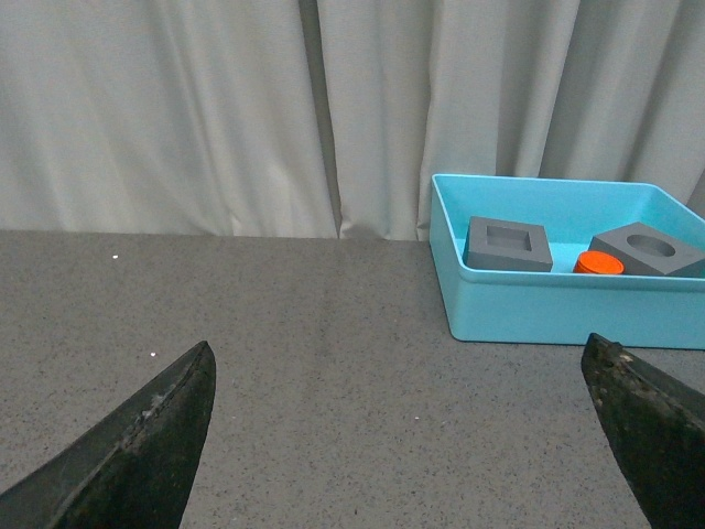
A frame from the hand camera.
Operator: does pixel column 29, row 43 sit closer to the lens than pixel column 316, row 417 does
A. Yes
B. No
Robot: B. No
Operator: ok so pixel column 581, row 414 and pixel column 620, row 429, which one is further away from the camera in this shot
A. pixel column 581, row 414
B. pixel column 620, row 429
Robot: A. pixel column 581, row 414
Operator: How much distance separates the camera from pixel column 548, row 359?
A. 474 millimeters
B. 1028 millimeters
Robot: A. 474 millimeters
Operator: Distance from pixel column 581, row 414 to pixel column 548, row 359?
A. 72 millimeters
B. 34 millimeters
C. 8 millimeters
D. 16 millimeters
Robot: A. 72 millimeters
